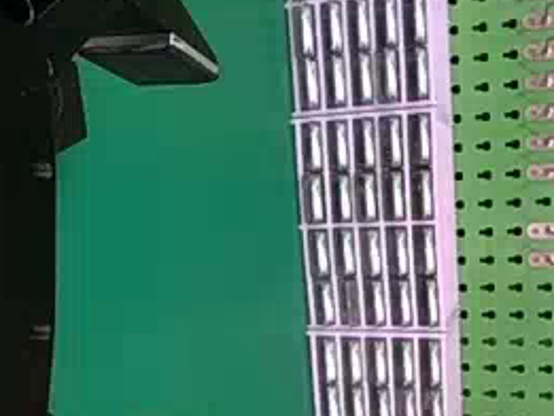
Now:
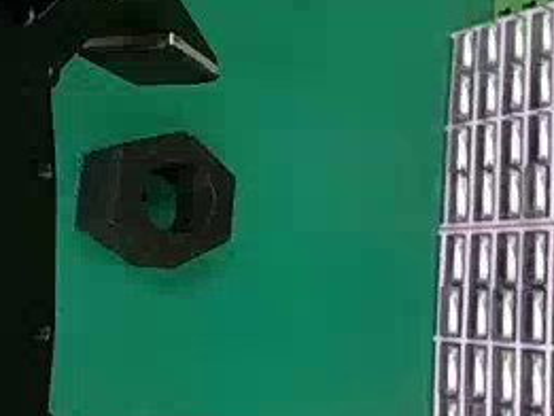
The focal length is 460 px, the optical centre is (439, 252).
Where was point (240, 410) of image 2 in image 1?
[125, 314]
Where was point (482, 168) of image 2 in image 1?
[331, 53]
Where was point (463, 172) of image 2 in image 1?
[311, 57]
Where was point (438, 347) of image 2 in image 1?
[305, 234]
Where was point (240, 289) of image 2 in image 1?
[99, 190]
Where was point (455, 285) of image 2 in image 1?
[315, 173]
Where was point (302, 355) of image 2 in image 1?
[177, 254]
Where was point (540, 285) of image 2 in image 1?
[397, 167]
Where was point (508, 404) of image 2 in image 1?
[377, 277]
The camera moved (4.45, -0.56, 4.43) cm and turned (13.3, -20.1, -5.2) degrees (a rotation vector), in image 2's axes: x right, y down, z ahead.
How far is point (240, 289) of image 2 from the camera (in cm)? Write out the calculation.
Same point in image 1: (99, 190)
Lens distortion: too large to triangulate
Depth by eye ≈ 41.5 cm
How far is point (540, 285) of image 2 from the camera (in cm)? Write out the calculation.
Same point in image 1: (397, 167)
Lens distortion: small
Without the rotation = (397, 167) rotated by (-13.3, 20.1, 5.2) degrees = (564, 279)
Disparity in x = 564 - 540 = 24 px
Pixels from centre = 564 - 439 = 125 px
Depth = (focal length * move right - pixels from centre * move ahead) / disparity = (460 * 4.45 - 125 * 4.43) / 24 = (2047 - 553.75) / 24 = 1493.25 / 24 = 62.2 cm
